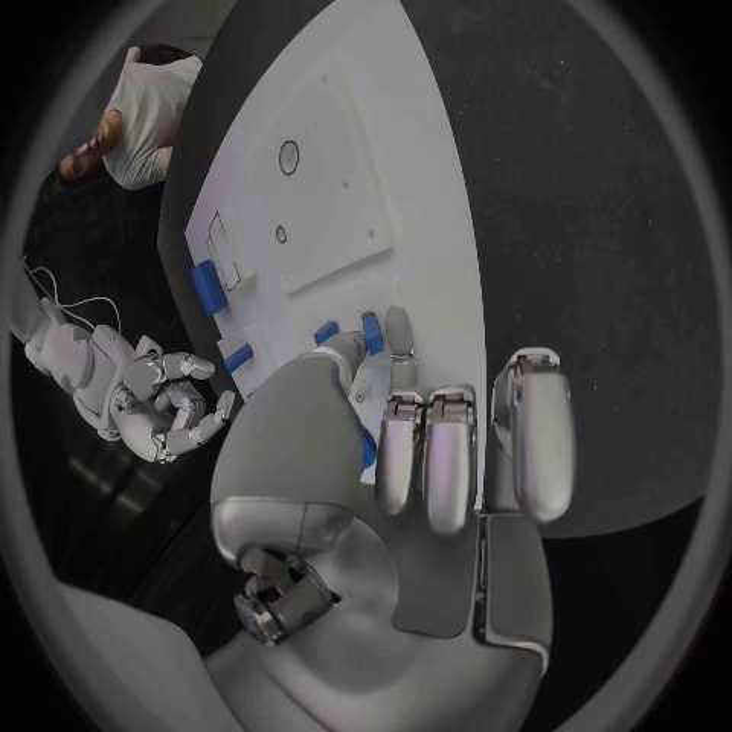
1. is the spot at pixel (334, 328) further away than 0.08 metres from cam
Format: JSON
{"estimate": true}
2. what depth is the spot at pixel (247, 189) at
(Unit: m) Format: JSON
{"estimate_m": 0.15}
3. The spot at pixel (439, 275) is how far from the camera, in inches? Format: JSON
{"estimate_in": 5}
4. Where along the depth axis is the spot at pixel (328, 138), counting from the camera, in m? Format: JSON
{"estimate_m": 0.10}
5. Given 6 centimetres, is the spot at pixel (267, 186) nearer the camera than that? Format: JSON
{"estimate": false}
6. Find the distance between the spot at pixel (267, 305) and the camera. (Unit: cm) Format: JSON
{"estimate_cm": 20}
